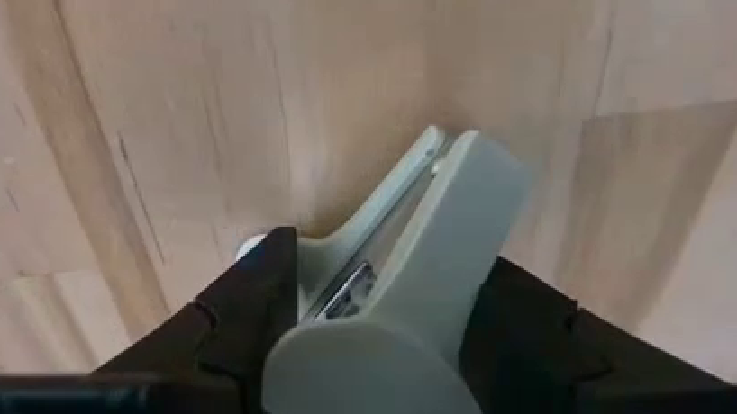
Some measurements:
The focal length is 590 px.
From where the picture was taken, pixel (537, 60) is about ten centimetres away.
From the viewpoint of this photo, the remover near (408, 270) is eight centimetres away.
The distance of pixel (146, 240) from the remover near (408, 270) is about five centimetres.
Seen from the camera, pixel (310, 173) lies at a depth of ten centimetres.
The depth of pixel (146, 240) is eleven centimetres.
